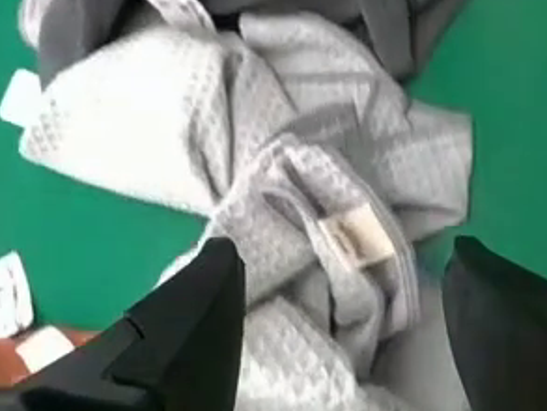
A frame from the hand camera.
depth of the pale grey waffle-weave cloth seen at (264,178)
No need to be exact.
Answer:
26 centimeters
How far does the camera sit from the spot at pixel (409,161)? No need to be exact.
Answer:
31 centimeters
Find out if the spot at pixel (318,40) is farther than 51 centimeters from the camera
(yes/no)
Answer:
no
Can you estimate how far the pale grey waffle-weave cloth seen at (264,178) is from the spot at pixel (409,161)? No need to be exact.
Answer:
9 centimeters
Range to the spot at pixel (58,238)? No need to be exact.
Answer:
37 centimeters
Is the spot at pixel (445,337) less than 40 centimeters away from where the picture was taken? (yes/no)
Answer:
yes
